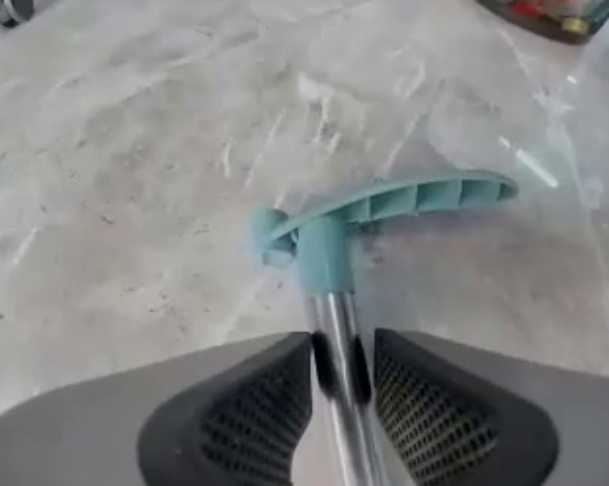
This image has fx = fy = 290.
Q1. How much distance separates the camera from the point at 570,102, in centimetres?
A1. About 16.8 cm

Q2. Depth estimate for the rod at 342,383, please. (in centimetres)
A2. About 10.6 cm

Q3. From this vantage point, how far off is the teal handle at 385,207, in centimetres?
A3. About 10.9 cm

Q4. Determine whether the point at 161,244 is positioned at a distance of less than 30 cm from the camera. Yes or no?
A4. Yes

Q5. Check whether the distance from the camera to the point at 596,297 is below 26 cm. Yes or no?
A5. Yes

